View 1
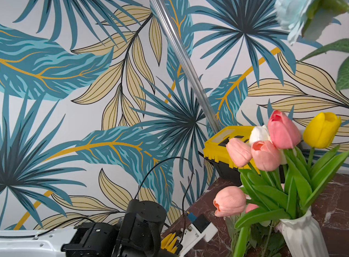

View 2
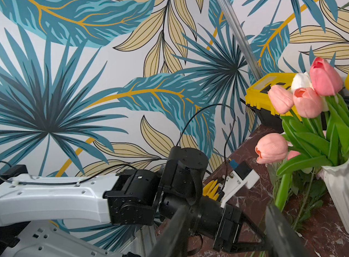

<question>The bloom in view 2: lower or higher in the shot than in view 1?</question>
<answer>higher</answer>
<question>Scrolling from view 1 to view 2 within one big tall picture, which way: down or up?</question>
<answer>down</answer>
